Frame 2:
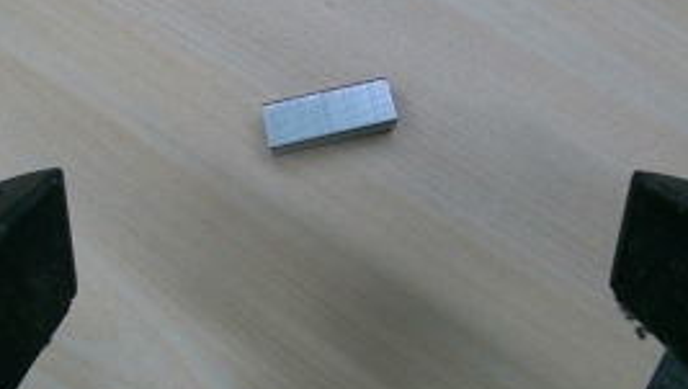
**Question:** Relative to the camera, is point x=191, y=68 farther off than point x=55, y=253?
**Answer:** yes

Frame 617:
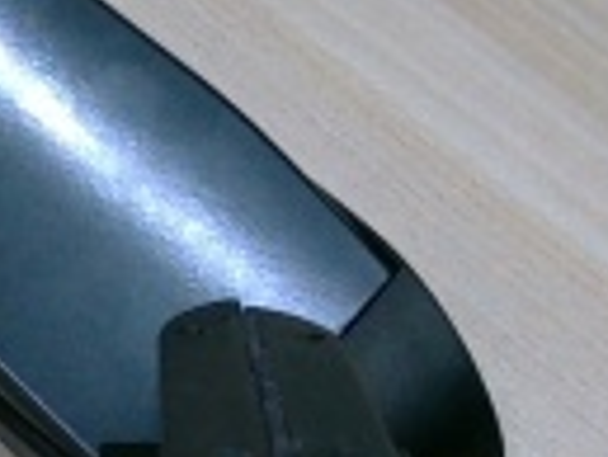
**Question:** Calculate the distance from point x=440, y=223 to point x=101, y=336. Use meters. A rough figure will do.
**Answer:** approx. 0.05 m

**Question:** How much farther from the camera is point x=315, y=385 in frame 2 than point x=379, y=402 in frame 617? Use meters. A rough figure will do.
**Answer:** 0.05 m

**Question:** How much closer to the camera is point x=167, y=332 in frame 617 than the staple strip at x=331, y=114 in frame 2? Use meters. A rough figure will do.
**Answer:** 0.03 m

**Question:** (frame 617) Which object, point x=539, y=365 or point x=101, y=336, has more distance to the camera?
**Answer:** point x=539, y=365

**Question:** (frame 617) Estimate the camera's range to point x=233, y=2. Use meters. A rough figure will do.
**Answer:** approx. 0.16 m

